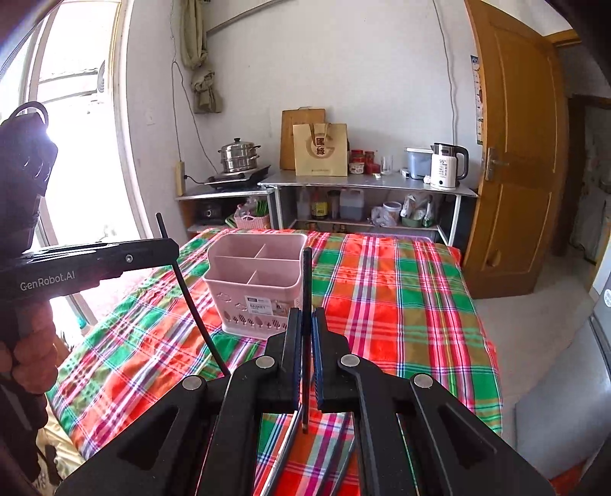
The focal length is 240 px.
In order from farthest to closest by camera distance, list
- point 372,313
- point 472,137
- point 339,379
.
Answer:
point 472,137 → point 372,313 → point 339,379

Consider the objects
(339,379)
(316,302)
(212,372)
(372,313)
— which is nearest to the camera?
(339,379)

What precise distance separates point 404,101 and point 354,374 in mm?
1668

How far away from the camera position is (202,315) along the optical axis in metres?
0.401

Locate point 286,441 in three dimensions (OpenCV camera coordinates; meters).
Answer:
(-0.019, 0.215, 0.210)

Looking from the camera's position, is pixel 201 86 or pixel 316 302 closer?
pixel 316 302

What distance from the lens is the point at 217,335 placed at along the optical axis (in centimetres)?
36.1

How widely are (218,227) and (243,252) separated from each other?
1.229 metres

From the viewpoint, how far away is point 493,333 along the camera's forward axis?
1024mm

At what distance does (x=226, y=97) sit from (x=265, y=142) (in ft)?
1.682

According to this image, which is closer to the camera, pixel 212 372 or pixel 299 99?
pixel 212 372

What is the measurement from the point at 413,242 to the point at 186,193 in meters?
1.464

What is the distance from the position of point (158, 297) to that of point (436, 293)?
0.594 meters

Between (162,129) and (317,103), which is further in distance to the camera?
(317,103)

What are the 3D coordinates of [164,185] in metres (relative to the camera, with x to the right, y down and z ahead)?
(-0.917, -0.469, 1.308)

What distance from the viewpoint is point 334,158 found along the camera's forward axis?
1.281 m

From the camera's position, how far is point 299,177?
1.324m

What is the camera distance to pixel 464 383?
0.763ft

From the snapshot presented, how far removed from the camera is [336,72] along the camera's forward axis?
1.211 meters

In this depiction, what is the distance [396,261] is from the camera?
0.525 meters

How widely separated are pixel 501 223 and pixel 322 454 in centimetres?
145.4

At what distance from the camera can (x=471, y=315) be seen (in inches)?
13.49

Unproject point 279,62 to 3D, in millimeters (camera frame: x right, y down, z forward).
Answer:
(-171, -1379, 1248)
